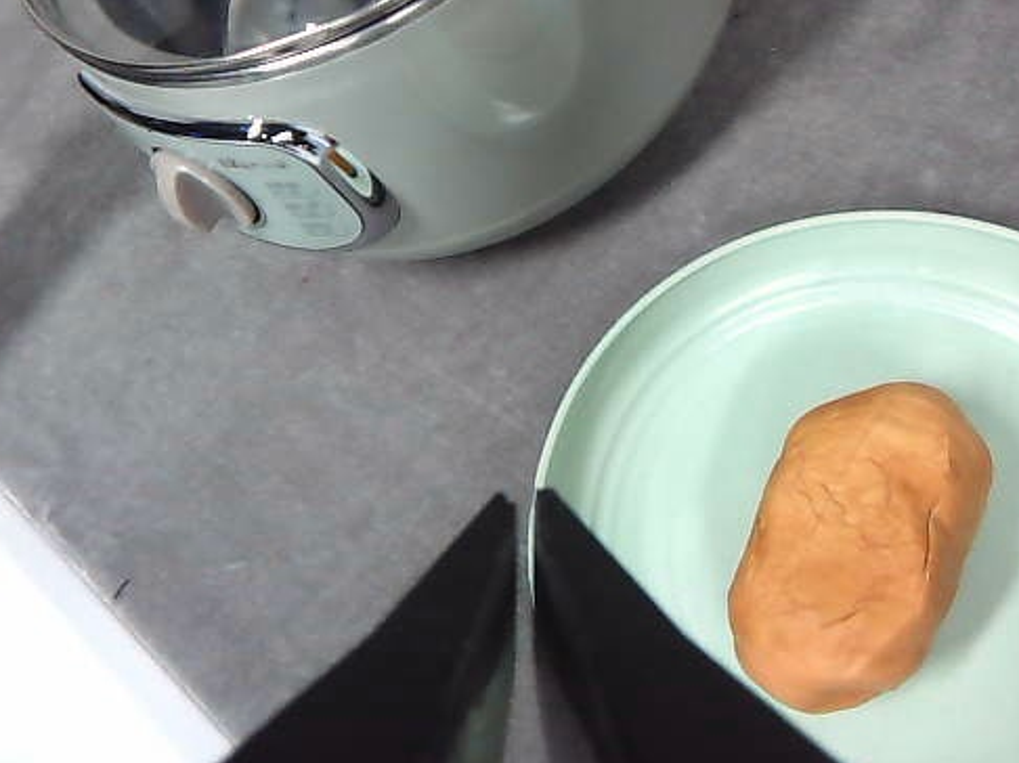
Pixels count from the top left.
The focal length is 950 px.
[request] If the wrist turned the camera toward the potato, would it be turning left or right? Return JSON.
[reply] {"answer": "right"}
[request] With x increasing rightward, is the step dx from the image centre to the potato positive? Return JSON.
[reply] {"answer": "yes"}
